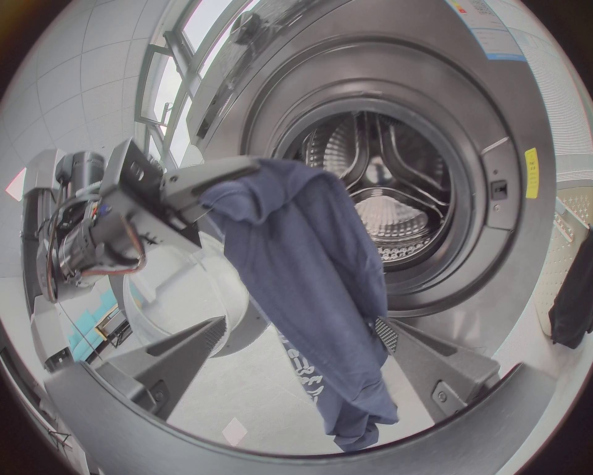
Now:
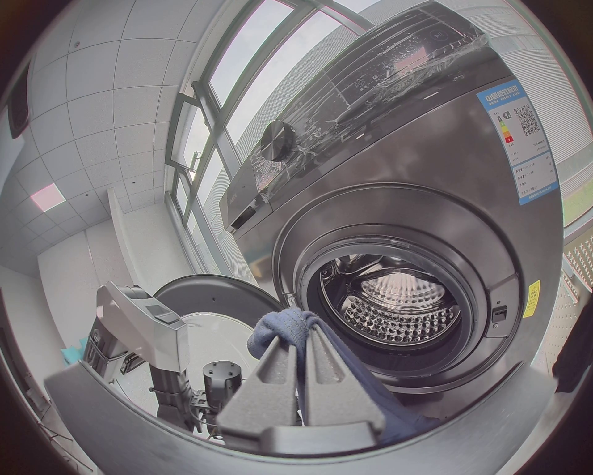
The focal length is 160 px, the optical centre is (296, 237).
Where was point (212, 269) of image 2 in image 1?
hidden
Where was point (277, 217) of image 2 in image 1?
[242, 103]
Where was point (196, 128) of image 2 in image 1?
[167, 78]
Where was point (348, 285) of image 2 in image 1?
hidden
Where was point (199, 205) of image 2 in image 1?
[173, 162]
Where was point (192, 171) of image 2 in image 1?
[163, 125]
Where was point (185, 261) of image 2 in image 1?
hidden
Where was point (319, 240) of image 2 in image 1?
[286, 116]
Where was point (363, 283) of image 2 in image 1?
hidden
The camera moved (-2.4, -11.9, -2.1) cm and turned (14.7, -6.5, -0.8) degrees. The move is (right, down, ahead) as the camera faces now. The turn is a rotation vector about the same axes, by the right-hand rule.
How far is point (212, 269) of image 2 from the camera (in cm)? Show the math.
In image 1: hidden, so can't triangulate
Depth ~ 308.3 cm
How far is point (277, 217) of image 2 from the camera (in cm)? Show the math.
In image 1: (242, 103)
Lens distortion: too large to triangulate
Depth ~ 27.6 cm
